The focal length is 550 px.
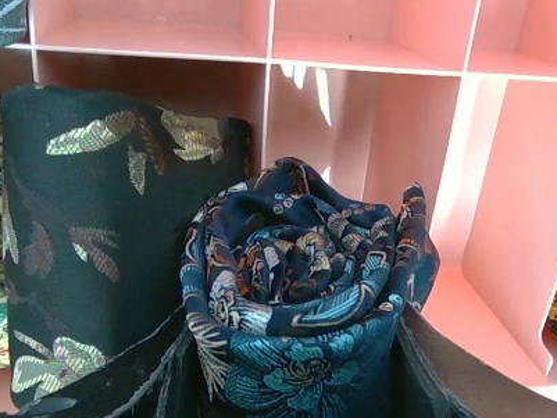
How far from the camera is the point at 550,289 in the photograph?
198mm

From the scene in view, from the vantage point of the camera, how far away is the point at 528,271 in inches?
8.29

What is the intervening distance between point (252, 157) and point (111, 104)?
0.177ft

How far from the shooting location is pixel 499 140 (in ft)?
0.767

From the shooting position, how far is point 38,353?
0.412ft

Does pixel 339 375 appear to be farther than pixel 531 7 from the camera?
No

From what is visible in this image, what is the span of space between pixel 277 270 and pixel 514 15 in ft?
0.537

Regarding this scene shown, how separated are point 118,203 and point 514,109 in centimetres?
17.4

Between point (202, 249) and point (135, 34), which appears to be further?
point (135, 34)

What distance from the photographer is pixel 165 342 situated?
10.3 centimetres

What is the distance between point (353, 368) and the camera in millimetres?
95

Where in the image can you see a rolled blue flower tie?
(297, 302)

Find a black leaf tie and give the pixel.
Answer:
[110, 232]

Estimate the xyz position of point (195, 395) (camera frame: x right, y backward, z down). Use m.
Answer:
(-0.015, -0.100, 0.034)

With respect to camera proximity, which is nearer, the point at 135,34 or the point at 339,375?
the point at 339,375

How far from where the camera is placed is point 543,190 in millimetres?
202

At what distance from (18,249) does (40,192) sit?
0.051 ft

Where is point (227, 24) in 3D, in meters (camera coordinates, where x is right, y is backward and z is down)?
(-0.019, -0.208, -0.069)

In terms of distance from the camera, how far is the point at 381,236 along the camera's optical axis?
0.116 meters
